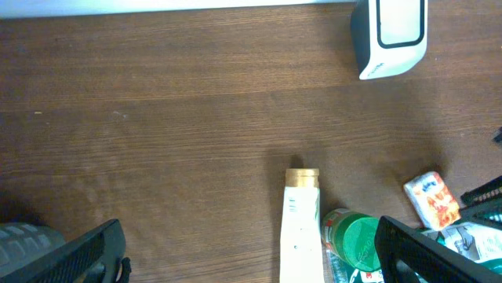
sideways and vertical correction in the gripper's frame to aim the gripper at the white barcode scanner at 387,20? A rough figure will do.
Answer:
The alignment correction needed for the white barcode scanner at 387,20 in gripper coordinates is 19cm right and 7cm up.
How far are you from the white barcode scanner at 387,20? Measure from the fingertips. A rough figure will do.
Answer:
The Euclidean distance from the gripper fingertips to the white barcode scanner at 387,20 is 38cm.
